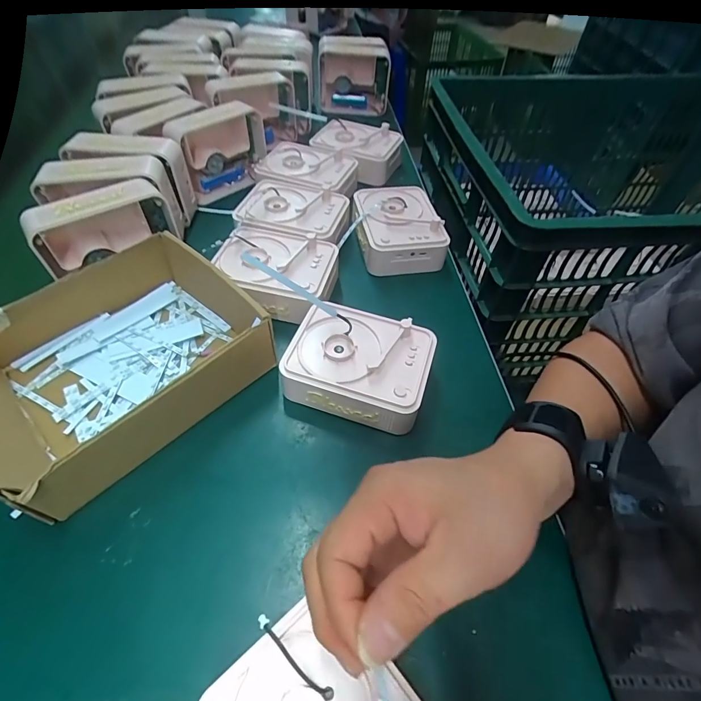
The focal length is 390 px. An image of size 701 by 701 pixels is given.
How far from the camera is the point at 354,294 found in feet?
1.547

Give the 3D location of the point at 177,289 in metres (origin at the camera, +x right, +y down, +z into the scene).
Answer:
(-0.193, -0.068, 0.437)

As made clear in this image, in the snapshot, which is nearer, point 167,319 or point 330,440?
point 330,440

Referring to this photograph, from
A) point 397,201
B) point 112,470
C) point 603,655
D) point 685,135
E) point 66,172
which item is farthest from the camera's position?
point 685,135

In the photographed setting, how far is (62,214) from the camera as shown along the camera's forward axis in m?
0.361

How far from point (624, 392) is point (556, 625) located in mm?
175

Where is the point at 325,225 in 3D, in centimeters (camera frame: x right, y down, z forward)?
(-2.9, -14.8, 46.6)

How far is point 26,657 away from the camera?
0.247m

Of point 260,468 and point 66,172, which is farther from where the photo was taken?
point 66,172

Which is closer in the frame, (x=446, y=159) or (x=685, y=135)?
(x=446, y=159)

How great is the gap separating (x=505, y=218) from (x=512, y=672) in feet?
1.428

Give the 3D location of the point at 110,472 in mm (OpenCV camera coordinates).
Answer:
(-193, 98, 316)

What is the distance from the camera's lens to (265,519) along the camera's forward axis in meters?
0.303

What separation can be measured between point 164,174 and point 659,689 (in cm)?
58.6

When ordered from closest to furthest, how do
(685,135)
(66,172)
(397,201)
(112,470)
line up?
(112,470) < (66,172) < (397,201) < (685,135)

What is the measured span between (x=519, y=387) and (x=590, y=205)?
533 mm

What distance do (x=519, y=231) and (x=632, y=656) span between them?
1.247 feet

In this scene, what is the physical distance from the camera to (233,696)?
0.207 metres

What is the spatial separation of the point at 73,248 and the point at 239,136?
26.3cm

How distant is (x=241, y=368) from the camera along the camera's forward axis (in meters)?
0.372

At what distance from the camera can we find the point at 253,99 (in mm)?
577

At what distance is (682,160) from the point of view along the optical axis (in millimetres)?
846

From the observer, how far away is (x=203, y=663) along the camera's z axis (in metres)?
0.249
